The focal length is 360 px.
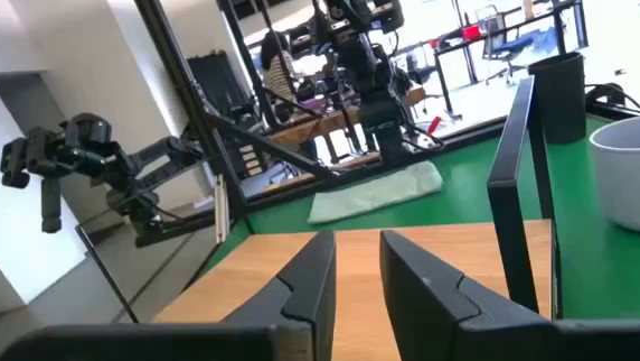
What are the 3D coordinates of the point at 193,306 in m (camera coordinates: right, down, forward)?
(-0.148, 0.147, 0.427)

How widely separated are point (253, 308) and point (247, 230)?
0.73m

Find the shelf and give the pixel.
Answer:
(445, 251)

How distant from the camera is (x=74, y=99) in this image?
12.006 feet

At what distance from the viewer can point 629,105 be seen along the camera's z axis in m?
0.62

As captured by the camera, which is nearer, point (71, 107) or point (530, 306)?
point (530, 306)

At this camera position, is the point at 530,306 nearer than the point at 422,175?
Yes

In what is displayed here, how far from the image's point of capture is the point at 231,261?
1.652 ft

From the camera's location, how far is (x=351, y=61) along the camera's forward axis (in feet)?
2.00

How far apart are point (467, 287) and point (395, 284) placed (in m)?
0.02

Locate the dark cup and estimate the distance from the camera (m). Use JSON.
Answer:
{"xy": [557, 89], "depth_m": 0.584}

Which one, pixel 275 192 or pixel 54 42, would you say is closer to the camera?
pixel 275 192

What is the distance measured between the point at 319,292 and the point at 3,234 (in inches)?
172.14

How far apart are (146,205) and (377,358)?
0.75 m

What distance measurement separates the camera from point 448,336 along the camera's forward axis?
0.201 ft

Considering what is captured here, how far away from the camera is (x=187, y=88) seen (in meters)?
0.74

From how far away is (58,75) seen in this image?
361.6cm

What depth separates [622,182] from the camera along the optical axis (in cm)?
33.0

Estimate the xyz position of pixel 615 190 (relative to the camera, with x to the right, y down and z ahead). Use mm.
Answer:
(288, 9, 339)
